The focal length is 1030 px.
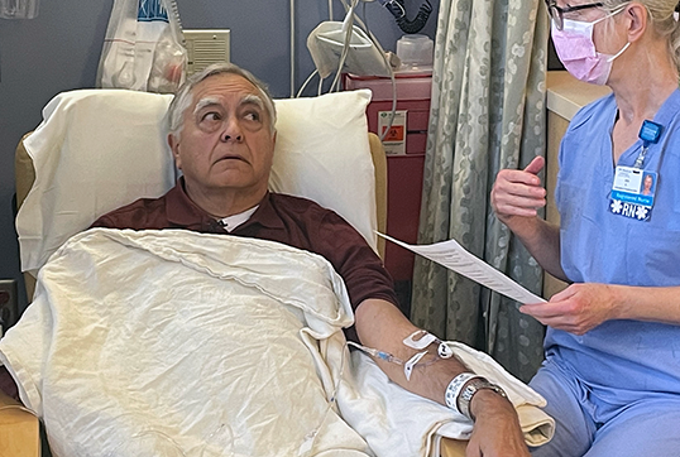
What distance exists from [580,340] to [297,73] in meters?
1.20

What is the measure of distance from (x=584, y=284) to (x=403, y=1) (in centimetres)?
125

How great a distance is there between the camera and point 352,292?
2.06 m

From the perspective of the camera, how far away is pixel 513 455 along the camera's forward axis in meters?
1.62

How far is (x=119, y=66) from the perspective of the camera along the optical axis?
8.08 ft

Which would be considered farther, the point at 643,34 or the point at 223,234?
the point at 223,234

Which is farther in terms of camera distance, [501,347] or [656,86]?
[501,347]

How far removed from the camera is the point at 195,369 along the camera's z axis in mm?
1873

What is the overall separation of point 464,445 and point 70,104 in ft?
3.63

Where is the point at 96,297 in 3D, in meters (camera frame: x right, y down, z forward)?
(-0.47, 0.13, 1.99)

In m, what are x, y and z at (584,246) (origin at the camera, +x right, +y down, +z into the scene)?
(0.45, 0.03, 1.91)

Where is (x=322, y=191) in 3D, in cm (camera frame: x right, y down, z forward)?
(-4, -8, 229)

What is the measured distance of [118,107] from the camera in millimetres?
2240

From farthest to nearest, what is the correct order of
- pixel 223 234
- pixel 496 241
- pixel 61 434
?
pixel 496 241 → pixel 223 234 → pixel 61 434

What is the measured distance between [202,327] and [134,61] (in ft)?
2.72

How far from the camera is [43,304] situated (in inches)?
77.2

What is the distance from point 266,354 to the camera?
190 cm

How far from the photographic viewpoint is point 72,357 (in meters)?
1.85

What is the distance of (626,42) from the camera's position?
70.2 inches

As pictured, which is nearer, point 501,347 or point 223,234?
point 223,234

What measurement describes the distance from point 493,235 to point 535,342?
0.29 m

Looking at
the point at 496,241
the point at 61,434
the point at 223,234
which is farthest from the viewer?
the point at 496,241

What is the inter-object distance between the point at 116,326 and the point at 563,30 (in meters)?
0.99
